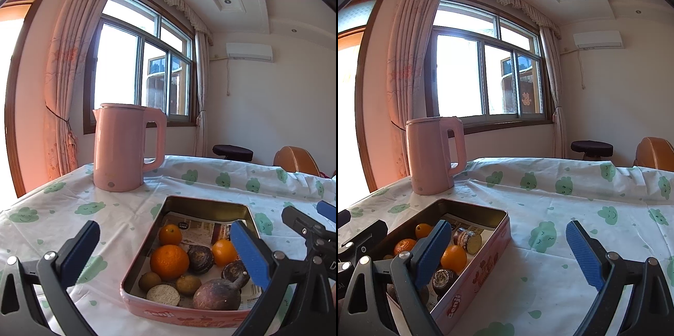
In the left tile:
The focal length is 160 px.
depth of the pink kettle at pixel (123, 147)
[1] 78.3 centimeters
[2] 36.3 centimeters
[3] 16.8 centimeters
2
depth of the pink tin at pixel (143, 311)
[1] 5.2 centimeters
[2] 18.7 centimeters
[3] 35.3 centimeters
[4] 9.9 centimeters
4
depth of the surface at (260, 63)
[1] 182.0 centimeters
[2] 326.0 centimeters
1
